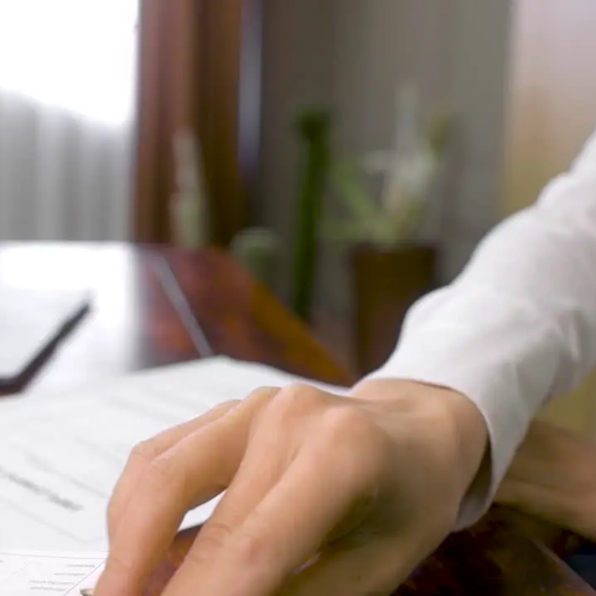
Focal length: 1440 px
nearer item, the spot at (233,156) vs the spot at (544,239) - the spot at (544,239)
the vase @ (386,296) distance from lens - 7.6 ft
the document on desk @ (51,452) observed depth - 2.3 ft
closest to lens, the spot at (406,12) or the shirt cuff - the shirt cuff
